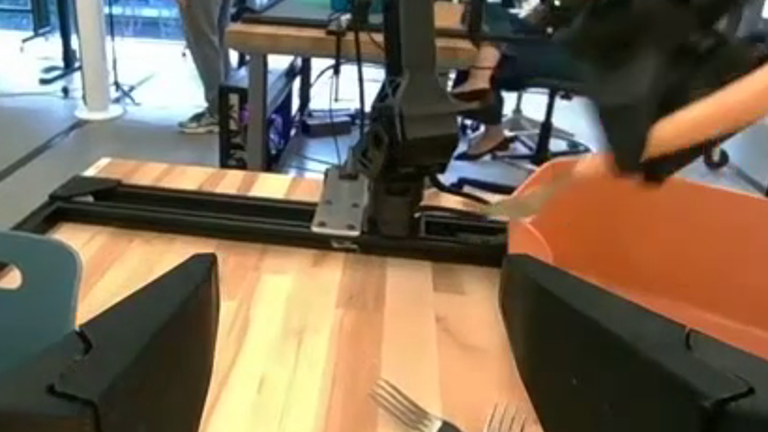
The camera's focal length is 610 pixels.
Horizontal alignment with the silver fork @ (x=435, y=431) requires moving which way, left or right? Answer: right
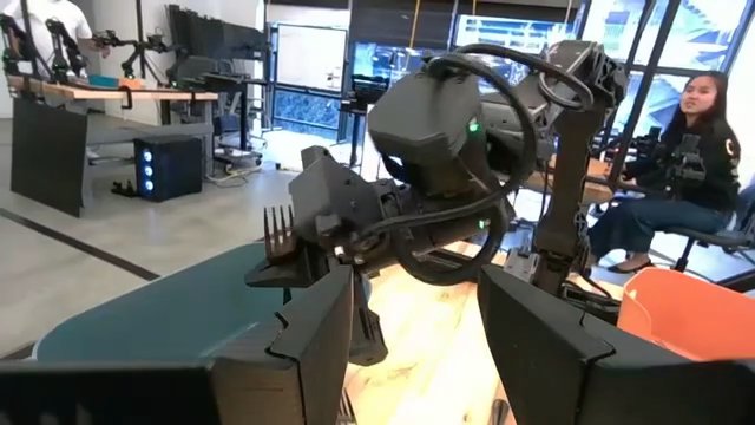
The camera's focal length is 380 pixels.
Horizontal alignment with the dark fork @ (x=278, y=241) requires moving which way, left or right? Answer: left
